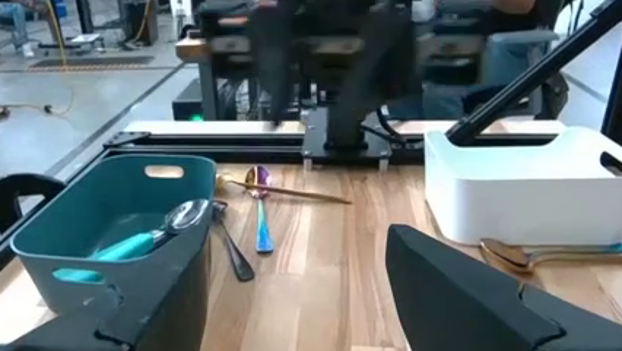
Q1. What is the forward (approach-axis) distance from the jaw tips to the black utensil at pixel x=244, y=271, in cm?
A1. Estimated 31.7 centimetres.

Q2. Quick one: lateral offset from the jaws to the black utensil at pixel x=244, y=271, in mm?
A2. About 28 millimetres to the left, I think.

